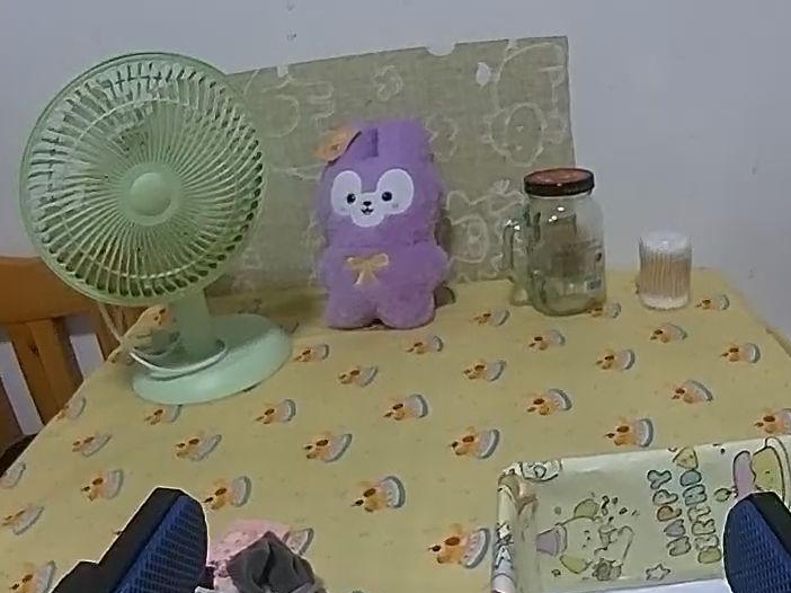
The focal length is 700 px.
<question>I'm wondering whether the purple plush bunny at (384, 262) is less wide than 50 millimetres. Answer yes or no.</question>
<answer>No.</answer>
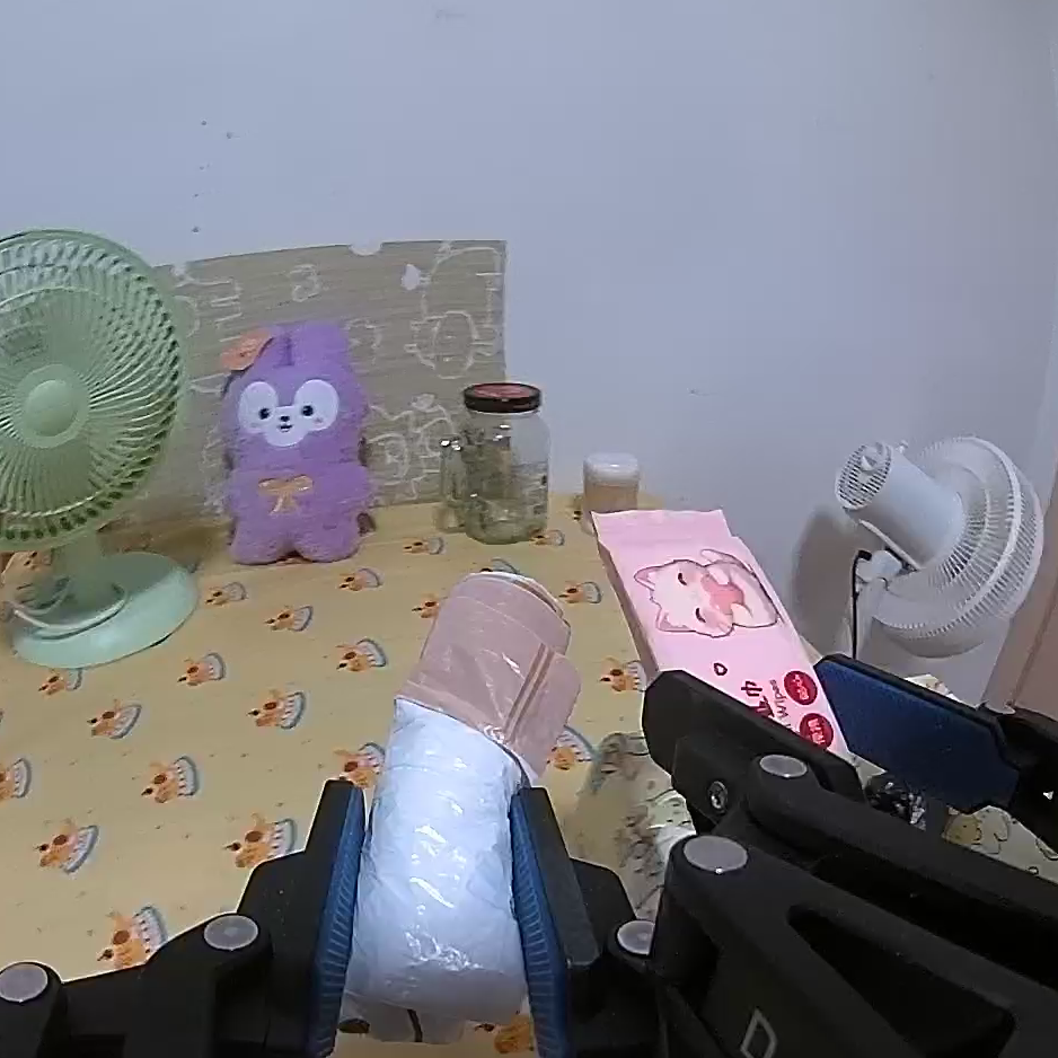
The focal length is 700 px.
<question>I'm wondering whether the purple plush toy at (292, 415) is less wide than 70 millimetres. Answer yes or no.</question>
<answer>No.</answer>
